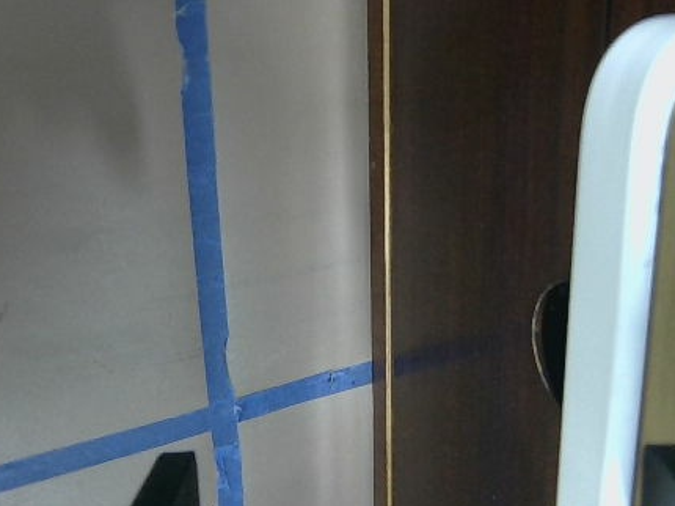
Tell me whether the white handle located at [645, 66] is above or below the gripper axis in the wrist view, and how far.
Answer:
8 cm up.
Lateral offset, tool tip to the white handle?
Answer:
3 cm to the right.
